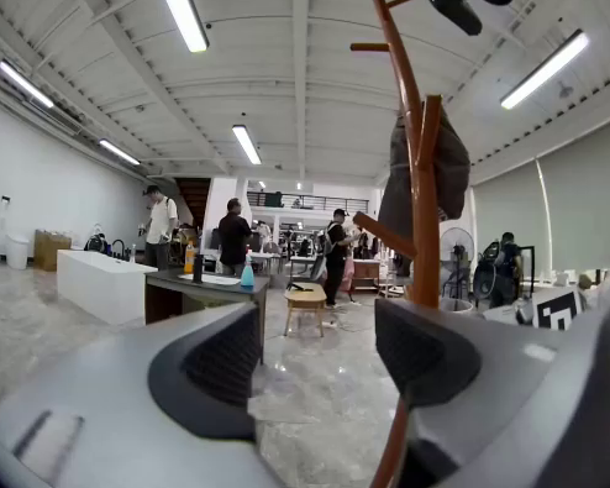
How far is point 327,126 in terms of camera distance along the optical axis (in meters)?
2.391

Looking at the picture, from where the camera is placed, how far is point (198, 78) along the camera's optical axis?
150.5 cm

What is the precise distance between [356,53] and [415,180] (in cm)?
196.2

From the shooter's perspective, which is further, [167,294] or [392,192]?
[167,294]

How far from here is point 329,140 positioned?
275.5 cm

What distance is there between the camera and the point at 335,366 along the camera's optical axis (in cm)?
151.8

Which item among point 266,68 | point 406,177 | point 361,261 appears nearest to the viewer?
point 406,177

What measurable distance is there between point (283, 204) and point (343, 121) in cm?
242.8

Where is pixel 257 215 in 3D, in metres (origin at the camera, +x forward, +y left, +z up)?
(4.358, 1.143, 0.662)

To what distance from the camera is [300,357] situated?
1.636 metres

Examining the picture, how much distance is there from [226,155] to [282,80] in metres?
2.391

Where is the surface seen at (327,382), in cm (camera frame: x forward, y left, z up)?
(130.0, -15.8, -107.6)

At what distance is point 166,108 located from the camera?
5.883ft

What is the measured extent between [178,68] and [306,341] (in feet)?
11.062

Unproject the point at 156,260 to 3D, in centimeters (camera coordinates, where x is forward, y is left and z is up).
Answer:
(240.6, 219.5, -30.6)

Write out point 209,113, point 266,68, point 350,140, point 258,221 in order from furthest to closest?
point 258,221 → point 350,140 → point 209,113 → point 266,68

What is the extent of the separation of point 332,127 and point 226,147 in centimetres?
213.5

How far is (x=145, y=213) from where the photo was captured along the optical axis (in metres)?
3.739

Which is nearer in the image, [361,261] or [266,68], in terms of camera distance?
[266,68]

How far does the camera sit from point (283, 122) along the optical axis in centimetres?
237.8

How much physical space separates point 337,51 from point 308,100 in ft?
2.556

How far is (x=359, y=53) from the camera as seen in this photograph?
1.146 m

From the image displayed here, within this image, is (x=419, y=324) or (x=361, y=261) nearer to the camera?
(x=419, y=324)
